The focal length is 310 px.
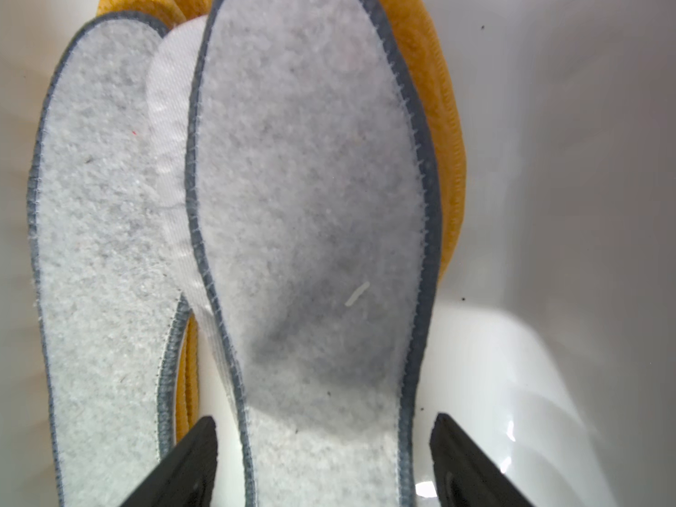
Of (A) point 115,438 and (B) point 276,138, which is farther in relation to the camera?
(A) point 115,438

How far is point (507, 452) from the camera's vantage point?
138 millimetres

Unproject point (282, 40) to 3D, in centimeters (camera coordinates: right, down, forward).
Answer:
(-1.7, -5.9, 9.1)

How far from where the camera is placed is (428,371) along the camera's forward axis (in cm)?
14.0

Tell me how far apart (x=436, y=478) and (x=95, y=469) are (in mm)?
151

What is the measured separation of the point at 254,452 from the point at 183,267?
0.07 m

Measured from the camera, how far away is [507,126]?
0.12 metres

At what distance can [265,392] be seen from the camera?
10.3 centimetres

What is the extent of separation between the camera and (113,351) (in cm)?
12.3

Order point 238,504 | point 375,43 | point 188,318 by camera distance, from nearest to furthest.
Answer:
point 375,43 < point 188,318 < point 238,504

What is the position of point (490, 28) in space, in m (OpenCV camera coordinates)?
(0.058, -0.081, 0.122)

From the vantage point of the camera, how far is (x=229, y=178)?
98mm

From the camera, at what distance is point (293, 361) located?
0.332 feet

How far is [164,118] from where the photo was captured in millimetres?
110

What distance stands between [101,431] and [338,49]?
0.569ft

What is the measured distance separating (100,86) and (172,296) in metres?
0.08
